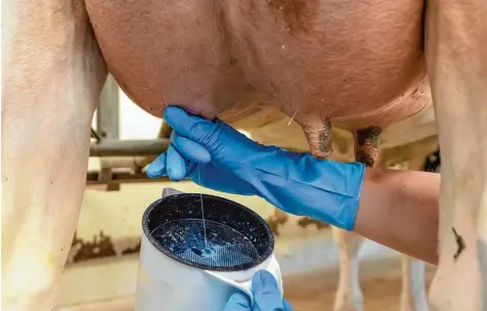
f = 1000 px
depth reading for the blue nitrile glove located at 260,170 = 1.27m.
